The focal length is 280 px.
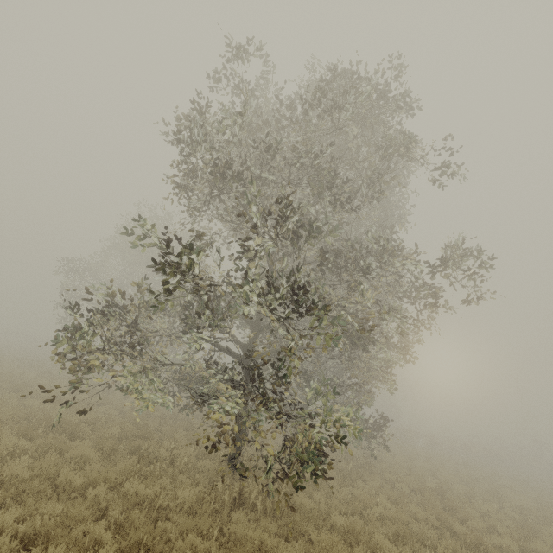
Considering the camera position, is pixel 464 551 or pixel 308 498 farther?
pixel 308 498

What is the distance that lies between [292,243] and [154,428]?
36.5 feet

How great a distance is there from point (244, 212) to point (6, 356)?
95.1 feet

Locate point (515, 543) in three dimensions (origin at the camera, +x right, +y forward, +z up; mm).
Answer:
(7108, 8227, -7957)

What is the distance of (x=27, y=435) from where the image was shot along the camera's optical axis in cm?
783

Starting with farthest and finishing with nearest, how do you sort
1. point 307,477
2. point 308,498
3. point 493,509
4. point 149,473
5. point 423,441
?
point 423,441, point 493,509, point 307,477, point 308,498, point 149,473

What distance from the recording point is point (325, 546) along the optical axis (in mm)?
5523

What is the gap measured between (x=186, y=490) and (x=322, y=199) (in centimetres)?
816

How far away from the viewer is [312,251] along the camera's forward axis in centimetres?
870

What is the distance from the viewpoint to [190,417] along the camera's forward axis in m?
16.2

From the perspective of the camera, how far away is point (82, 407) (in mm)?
12094

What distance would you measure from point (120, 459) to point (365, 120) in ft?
42.0

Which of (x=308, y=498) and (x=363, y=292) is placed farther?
(x=308, y=498)

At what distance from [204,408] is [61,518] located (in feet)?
51.8

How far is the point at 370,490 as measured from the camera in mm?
10586

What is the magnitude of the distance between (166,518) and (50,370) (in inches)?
893

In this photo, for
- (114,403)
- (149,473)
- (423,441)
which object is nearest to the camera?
(149,473)

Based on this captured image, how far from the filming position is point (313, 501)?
820cm

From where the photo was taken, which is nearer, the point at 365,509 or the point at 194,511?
the point at 194,511

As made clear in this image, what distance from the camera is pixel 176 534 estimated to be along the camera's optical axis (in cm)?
536

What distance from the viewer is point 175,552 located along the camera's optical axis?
4.66m
